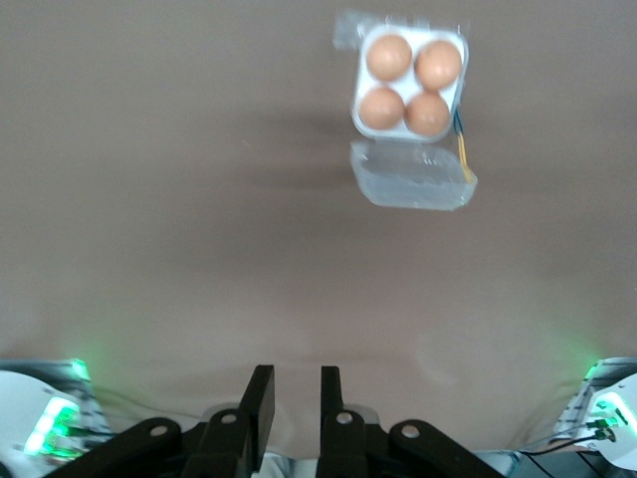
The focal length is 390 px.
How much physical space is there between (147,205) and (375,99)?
10.99 inches

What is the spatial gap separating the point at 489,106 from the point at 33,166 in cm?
49.3

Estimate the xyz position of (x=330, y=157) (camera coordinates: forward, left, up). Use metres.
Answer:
(0.430, -0.010, 0.095)

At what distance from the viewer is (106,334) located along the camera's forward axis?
21.12 inches

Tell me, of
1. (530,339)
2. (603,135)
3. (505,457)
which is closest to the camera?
(603,135)

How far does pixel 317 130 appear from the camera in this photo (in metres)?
0.413

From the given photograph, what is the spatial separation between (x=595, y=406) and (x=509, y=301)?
27.2 centimetres

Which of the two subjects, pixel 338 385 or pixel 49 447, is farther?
pixel 49 447

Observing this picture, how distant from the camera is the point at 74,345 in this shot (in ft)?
1.778

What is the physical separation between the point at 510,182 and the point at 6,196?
0.577 metres

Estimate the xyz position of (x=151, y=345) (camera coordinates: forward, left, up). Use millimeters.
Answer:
(553, 245, -146)

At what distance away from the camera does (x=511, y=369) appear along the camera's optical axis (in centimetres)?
63.4

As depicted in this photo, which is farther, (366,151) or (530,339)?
(530,339)

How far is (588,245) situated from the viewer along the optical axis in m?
0.513

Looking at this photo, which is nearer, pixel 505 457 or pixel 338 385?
pixel 338 385

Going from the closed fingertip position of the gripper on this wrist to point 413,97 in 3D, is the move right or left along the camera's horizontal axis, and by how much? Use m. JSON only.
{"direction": "right", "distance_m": 0.100}

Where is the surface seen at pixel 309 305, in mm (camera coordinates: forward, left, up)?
(535, 17, -86)

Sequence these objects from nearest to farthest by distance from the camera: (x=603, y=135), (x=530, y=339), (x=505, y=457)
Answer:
(x=603, y=135) < (x=530, y=339) < (x=505, y=457)

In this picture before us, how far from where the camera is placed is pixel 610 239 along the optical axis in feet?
1.672

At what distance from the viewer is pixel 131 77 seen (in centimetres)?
37.3

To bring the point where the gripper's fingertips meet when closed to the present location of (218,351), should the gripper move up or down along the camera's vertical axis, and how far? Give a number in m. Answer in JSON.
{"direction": "down", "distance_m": 0.097}

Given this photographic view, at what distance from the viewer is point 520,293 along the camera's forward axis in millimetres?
550

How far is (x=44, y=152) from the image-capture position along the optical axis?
40.3 cm

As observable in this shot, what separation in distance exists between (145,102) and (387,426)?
636 mm

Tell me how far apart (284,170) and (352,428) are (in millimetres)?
352

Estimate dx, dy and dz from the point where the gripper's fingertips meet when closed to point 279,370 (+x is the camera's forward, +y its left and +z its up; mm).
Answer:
(433, 55, -136)

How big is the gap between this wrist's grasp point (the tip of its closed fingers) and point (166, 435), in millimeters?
66
